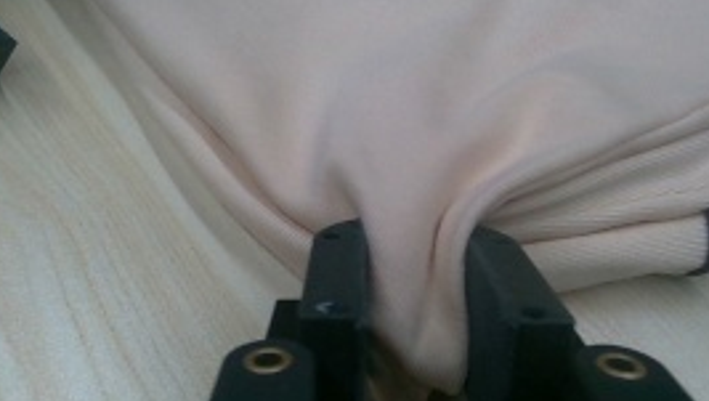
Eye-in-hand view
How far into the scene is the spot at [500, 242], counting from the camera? 86 mm
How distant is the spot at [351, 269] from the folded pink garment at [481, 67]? 66 mm
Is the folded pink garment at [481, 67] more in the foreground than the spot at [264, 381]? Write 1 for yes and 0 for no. 0
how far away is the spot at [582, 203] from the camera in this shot 99 mm
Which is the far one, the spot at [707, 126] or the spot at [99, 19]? The spot at [99, 19]
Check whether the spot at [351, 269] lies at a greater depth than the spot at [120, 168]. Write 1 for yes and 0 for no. 0
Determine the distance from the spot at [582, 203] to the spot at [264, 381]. 65 mm
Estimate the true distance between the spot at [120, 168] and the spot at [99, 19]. 54 mm
